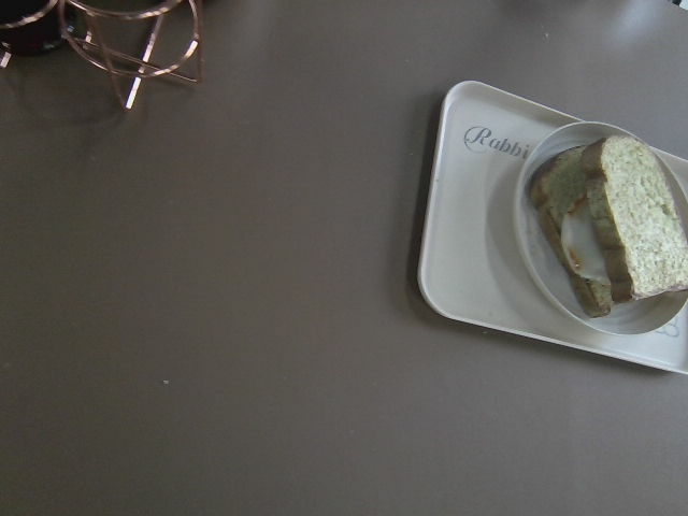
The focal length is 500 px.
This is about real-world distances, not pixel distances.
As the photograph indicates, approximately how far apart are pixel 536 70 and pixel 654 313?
25.4 cm

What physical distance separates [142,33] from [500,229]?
1.170 ft

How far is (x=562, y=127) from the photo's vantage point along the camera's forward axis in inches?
17.77

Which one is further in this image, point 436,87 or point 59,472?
point 436,87

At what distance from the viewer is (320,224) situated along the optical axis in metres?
0.422

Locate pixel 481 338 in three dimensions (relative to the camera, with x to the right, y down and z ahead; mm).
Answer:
(116, 65, 423)

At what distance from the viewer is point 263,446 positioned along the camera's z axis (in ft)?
1.245

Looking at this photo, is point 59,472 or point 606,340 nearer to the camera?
point 59,472

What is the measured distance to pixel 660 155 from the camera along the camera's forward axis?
48.7cm

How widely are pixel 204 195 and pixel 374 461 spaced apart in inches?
9.97

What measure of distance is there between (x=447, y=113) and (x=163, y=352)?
0.321 meters

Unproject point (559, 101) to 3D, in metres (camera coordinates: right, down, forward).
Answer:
(0.209, -0.155, 0.485)

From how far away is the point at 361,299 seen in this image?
0.415 m

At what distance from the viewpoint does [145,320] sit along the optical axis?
0.385 m

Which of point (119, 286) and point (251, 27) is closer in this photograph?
point (119, 286)

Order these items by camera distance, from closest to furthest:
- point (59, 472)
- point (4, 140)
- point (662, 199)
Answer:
point (59, 472), point (4, 140), point (662, 199)

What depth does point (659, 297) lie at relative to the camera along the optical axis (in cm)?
45.0

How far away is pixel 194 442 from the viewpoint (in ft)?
1.221

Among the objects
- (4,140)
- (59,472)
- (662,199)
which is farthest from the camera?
(662,199)

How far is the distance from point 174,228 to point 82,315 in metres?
0.095

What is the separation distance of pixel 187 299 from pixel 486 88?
333 mm

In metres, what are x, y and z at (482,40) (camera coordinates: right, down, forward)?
(0.134, -0.215, 0.486)

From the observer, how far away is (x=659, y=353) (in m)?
0.446
